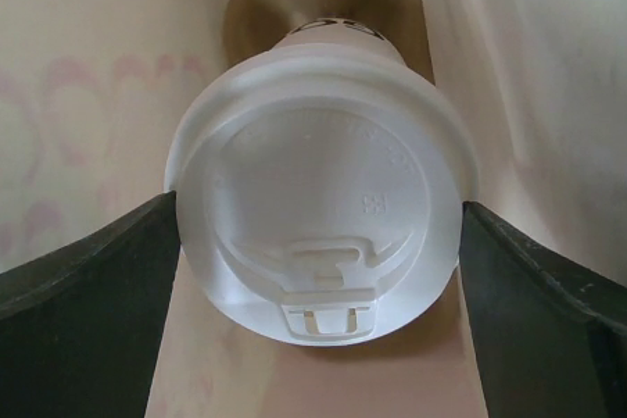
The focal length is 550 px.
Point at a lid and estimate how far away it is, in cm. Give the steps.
Pixel: (321, 172)
Opposite edges: (277, 339), (356, 48)
Span in the image = sqrt((356 - 277)^2 + (339 - 48)^2) = 302 px
Physical span ≈ 8.1 cm
Depth = focal length * physical span / span in the image = 550 * 8.1 / 302 = 14.8 cm
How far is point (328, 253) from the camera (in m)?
0.142
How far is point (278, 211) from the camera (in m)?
0.139
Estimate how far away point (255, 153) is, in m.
0.133
